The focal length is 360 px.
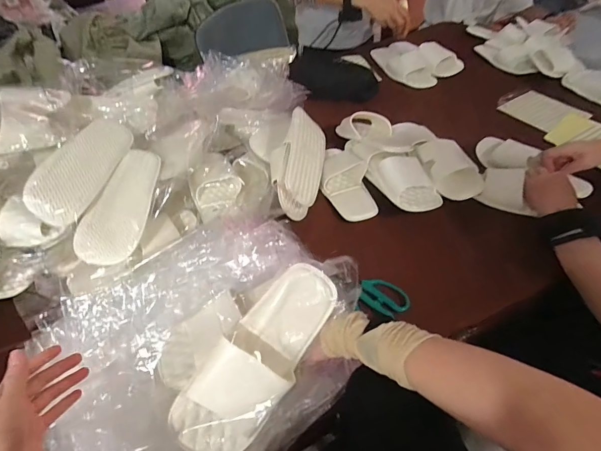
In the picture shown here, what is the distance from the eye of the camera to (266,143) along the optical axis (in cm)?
82.6

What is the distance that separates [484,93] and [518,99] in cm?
11.3

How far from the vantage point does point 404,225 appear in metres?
0.737

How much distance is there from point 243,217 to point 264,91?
44.1 cm

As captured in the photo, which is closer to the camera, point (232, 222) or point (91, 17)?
point (232, 222)

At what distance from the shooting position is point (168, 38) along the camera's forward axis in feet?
6.670

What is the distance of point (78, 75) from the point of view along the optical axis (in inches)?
31.05

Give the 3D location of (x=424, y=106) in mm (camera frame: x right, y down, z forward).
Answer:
(364, -355, 1096)

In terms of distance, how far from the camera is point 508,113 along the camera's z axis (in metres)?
1.020

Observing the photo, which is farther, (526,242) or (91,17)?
(91,17)

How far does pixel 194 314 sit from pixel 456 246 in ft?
1.693

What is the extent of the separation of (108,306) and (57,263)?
0.717 ft

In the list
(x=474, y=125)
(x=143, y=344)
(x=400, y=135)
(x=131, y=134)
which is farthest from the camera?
(x=474, y=125)

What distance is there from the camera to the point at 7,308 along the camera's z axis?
1.894 ft

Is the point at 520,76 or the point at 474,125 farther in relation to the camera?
the point at 520,76

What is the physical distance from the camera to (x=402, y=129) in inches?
33.90

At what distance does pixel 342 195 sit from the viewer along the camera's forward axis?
2.542 ft

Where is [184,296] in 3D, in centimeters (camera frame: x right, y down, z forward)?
(-18.5, 11.3, 55.4)

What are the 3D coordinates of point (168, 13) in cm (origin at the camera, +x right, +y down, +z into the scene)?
(-75.7, -120.9, 198.6)

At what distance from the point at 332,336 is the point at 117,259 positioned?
0.370 m

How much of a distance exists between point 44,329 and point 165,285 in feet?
0.558

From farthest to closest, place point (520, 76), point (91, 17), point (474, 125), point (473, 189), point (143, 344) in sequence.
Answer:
point (91, 17)
point (520, 76)
point (474, 125)
point (473, 189)
point (143, 344)

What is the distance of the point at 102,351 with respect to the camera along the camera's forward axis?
0.484 m
